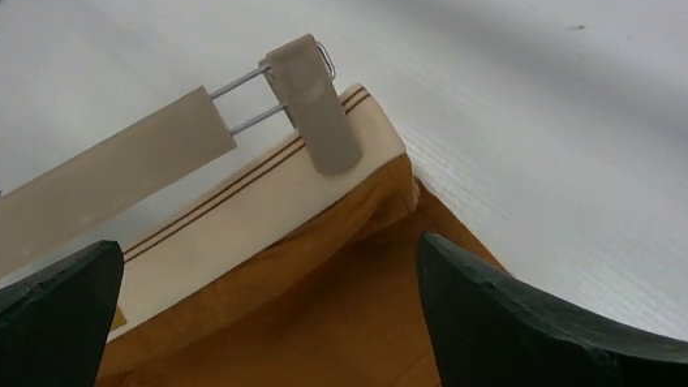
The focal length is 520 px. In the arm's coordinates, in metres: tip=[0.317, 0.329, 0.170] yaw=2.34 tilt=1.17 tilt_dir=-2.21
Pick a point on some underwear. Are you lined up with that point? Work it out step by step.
Underwear: at (287, 377)
Spot straight below the gripper: (370, 282)
Gap right in the image ≈ -0.047 m
Gap up in the image ≈ -0.049 m
Image right, in the arm's axes = (cos(yaw), sin(yaw)) = (cos(2.34), sin(2.34)) = (-0.696, 0.718)
Image up, in the arm's axes = (-sin(yaw), cos(yaw)) = (-0.718, -0.696)
Move = gap right × image right + gap up × image up = -0.047 × (-0.696, 0.718) + (-0.049) × (-0.718, -0.696) = (0.068, 0.000) m
Goal = tip + move = (0.317, 0.329) + (0.068, 0.000) = (0.385, 0.329) m
Length of the move = √(0.068² + 0.000²) = 0.068 m
Lined up (within 0.02 m)? 0.068 ≥ 0.02, so no
